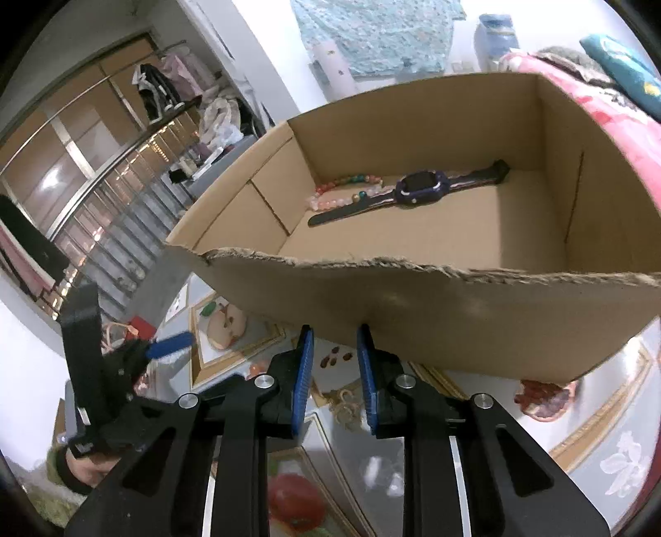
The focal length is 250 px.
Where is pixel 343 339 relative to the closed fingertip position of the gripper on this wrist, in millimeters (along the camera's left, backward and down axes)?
(-3, -39, 9)

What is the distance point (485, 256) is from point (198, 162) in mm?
1920

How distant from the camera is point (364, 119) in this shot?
0.811ft

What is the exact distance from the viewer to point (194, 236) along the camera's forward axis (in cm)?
19.6

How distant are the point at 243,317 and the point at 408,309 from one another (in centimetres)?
21.0

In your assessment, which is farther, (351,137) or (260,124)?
(260,124)

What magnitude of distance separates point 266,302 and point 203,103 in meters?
2.44

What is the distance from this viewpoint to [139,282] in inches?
75.52

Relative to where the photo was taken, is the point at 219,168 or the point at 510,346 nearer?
the point at 510,346

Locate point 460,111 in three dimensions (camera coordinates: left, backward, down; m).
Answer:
(-0.121, -0.194, -0.159)

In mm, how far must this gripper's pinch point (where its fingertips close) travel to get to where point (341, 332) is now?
22

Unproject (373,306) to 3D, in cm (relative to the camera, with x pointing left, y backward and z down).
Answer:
(-1.4, -9.8, 1.3)

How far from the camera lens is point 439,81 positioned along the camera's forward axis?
0.18m

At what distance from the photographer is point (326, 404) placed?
16.2 centimetres

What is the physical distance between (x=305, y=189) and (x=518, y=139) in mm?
262

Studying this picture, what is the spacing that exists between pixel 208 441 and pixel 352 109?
0.30 m

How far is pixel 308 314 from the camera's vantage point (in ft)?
0.47

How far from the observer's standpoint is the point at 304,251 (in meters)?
0.27

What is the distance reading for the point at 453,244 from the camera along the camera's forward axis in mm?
197

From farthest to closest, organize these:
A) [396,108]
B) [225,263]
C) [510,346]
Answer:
[396,108] > [225,263] > [510,346]

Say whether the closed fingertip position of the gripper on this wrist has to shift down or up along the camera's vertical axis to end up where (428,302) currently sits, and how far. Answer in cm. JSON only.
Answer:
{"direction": "up", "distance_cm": 2.6}

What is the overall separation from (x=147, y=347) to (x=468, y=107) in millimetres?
388

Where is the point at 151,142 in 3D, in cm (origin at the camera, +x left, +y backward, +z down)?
(185.2, -177.9, -128.9)

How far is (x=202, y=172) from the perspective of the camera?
1362 mm

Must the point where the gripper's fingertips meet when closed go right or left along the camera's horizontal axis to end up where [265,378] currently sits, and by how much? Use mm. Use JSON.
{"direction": "left", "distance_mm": 25}

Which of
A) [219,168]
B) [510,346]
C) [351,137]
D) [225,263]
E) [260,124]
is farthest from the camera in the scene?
[260,124]

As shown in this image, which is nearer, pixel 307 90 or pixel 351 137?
pixel 351 137
